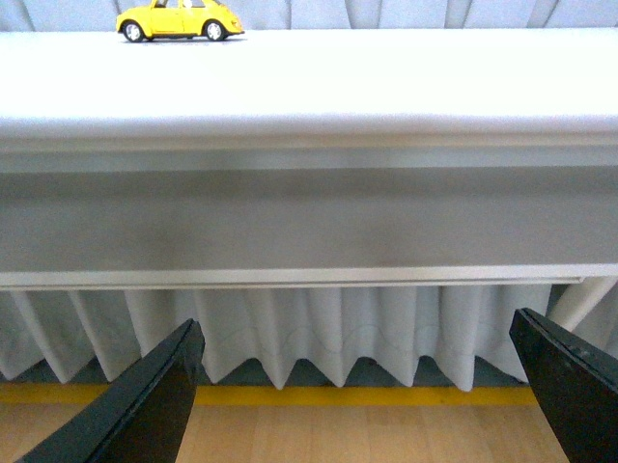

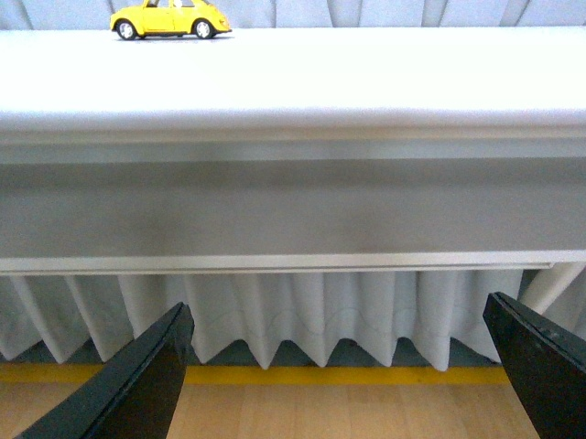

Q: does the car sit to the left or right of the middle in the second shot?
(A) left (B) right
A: A
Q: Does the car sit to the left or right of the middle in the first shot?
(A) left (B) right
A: A
